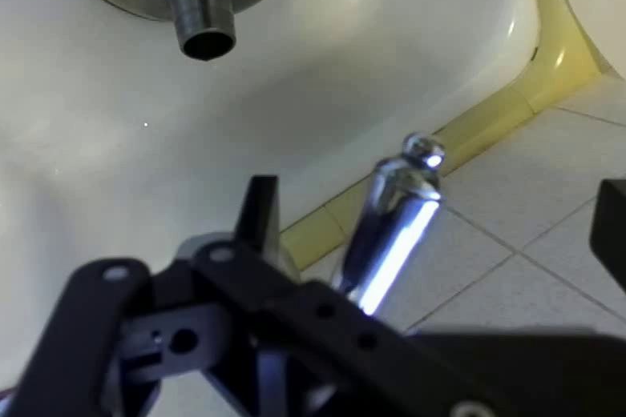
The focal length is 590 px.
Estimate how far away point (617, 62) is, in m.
0.399
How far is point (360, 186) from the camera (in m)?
0.395
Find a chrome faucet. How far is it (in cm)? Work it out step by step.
Location: (402, 202)
Edge pixels: (361, 211), (423, 234)
Apparent span = √((423 - 361)² + (234 - 211)²) = 66 px
Actual span ≈ 1.7 cm
Depth = focal length × actual span / apparent span = 590 × 1.7 / 66 = 15.2 cm
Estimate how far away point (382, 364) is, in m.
0.079
